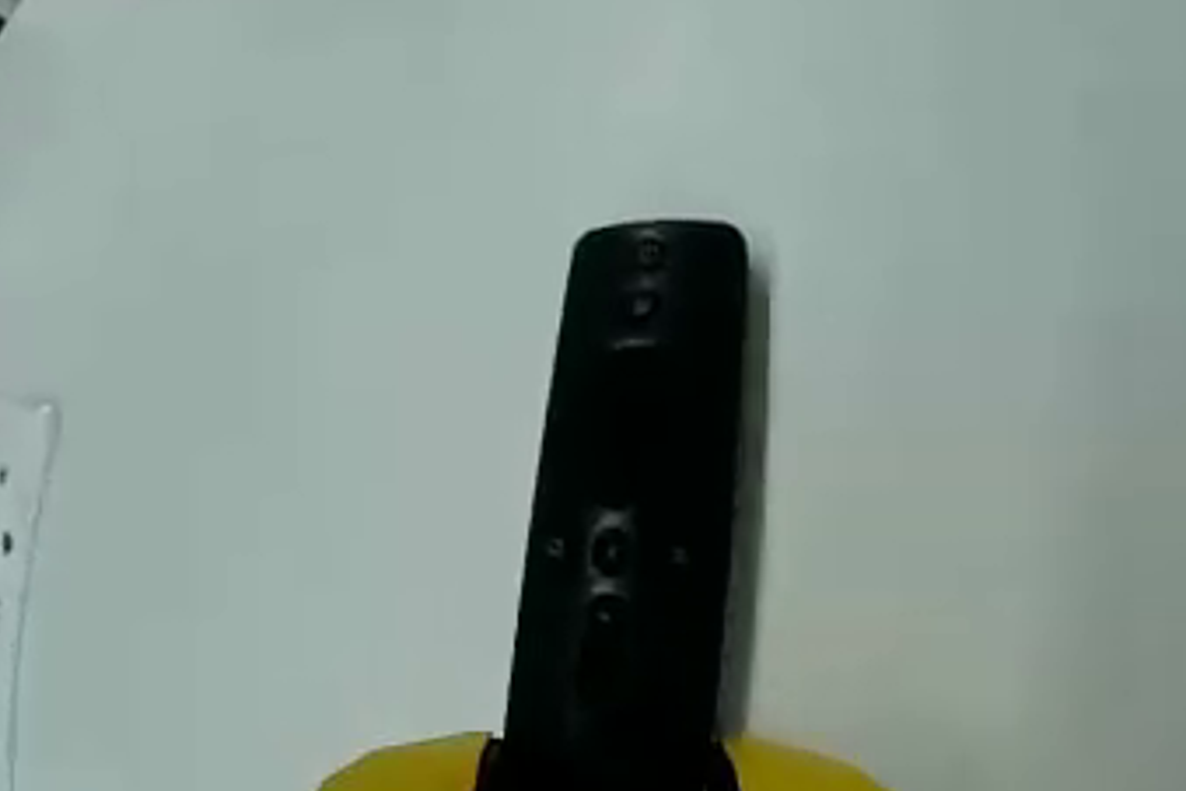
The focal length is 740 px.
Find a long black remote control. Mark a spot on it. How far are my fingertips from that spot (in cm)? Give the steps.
Where the fingertips would meet: at (597, 658), depth ≈ 12.4 cm
Long black remote control: at (593, 782), depth ≈ 10.3 cm
Forward = object depth - fingertip depth = 10.3 - 12.4 = -2.1 cm
Right of the fingertips ≈ 0.0 cm
Down from the fingertips ≈ 1.4 cm
Distance = √(forward² + right² + down²) = √((-2.1)² + 0.0² + 1.4²) = 2.5 cm
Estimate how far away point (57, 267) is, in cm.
27.1
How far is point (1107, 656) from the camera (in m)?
0.106
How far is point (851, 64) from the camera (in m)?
0.163
